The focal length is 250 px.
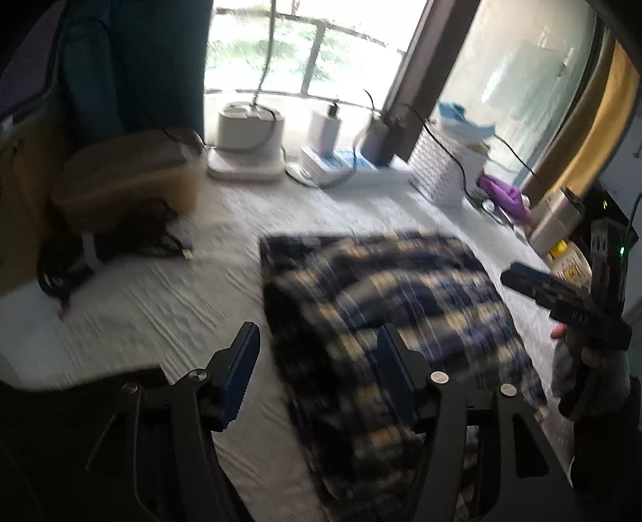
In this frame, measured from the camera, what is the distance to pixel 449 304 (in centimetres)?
17.2

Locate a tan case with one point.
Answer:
(129, 181)

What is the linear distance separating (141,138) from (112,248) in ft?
0.43

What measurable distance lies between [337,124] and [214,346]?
301mm

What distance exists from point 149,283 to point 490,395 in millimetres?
223

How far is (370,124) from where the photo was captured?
1.045 feet

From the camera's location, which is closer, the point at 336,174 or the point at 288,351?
the point at 288,351

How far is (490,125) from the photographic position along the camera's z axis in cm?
26.5

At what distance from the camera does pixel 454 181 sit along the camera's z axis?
0.34 metres

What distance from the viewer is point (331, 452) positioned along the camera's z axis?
0.378 feet

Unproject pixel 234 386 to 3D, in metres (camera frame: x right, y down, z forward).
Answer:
(-0.031, 0.044, 0.078)

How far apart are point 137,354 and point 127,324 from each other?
2.5 centimetres

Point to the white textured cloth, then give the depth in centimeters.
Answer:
[161, 305], 15.5 centimeters

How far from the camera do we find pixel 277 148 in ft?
1.00

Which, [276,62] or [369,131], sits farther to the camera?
[276,62]

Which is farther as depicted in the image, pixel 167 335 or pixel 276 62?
pixel 276 62

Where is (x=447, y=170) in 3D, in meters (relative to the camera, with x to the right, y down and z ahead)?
(0.198, -0.145, 0.325)

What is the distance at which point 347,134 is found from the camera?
1.135 feet

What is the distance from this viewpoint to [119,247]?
0.516 ft
